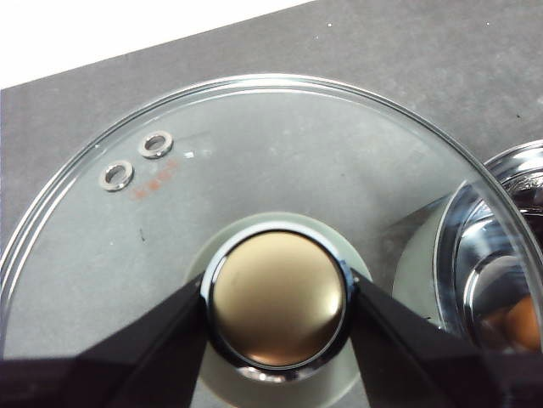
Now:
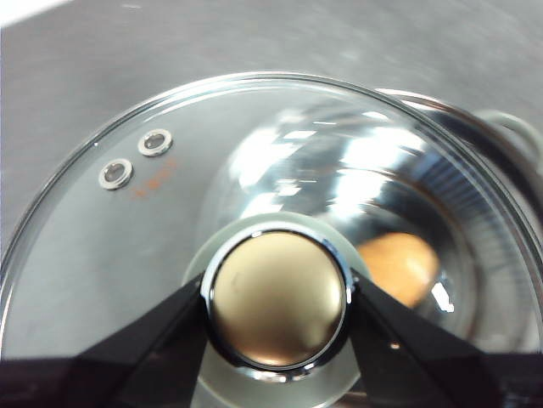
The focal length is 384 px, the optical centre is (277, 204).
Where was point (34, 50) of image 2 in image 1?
[241, 52]
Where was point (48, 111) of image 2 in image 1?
[247, 107]
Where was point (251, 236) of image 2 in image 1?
moved
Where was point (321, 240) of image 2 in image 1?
moved
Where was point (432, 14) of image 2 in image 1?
out of view
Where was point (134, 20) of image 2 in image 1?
[330, 39]
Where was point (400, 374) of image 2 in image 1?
on the gripper
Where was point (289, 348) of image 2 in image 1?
moved
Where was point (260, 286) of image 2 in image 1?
moved
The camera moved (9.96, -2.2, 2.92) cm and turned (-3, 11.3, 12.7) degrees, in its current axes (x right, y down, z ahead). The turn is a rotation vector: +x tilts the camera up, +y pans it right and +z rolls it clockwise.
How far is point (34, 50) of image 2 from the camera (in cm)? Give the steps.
Same point in image 1: (241, 52)
Lens distortion: small
Corrected for the turn = (241, 52) rotated by (3, -11.3, -12.7) degrees = (123, 42)
Disparity in x = 123 − 34 = 89 px
Pixels from centre = 123 − 277 = -154 px
Depth = (focal length × move right − pixels from centre × move ahead) / disparity = (384 × 9.96 − (-154) × 2.92) / 89 = (3824.64 − (-449.68)) / 89 = 4274.32 / 89 = 48.0 cm
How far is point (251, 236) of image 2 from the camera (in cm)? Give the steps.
Same point in image 1: it moved, so can't triangulate
Depth by eye ≈ 11.2 cm
